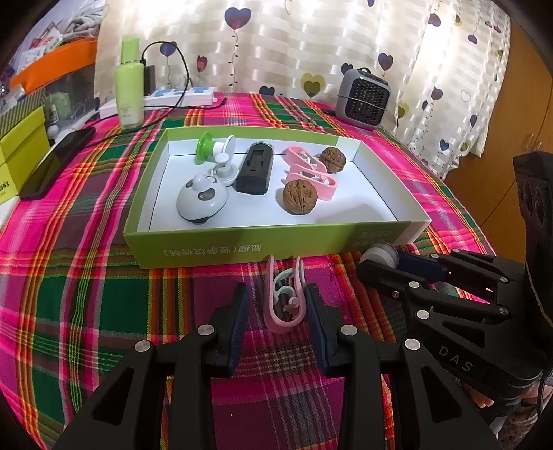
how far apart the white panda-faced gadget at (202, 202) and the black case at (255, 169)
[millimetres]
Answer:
About 58 millimetres.
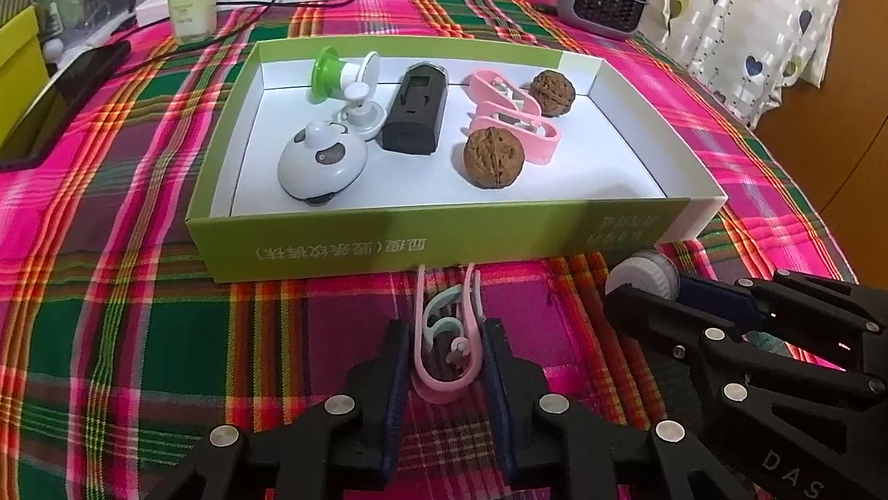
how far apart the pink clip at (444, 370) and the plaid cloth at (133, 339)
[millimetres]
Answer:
About 118 millimetres.
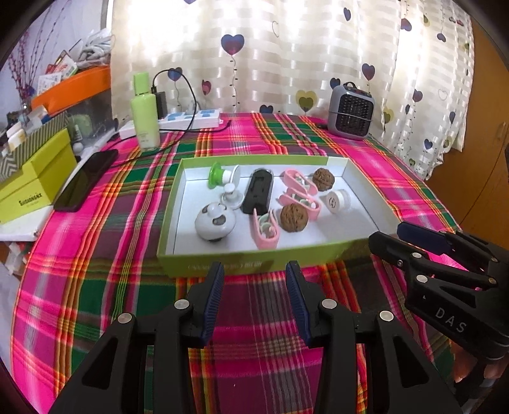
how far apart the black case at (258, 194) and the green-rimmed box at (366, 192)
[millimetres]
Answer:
About 147 millimetres.
